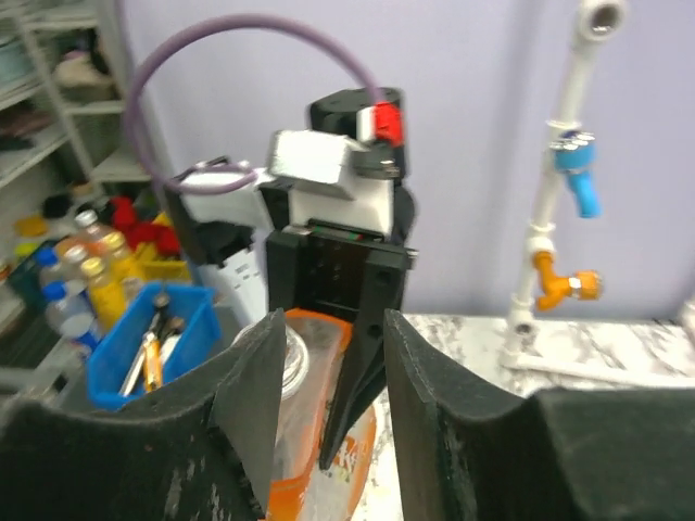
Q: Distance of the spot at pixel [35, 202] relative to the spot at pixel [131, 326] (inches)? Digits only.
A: 92.7
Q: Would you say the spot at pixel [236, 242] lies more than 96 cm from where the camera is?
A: no
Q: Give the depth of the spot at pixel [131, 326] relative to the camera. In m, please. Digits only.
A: 0.812
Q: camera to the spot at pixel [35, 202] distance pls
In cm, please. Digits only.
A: 255.9
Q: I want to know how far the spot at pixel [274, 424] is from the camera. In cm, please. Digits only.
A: 12.0
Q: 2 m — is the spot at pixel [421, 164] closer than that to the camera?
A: yes
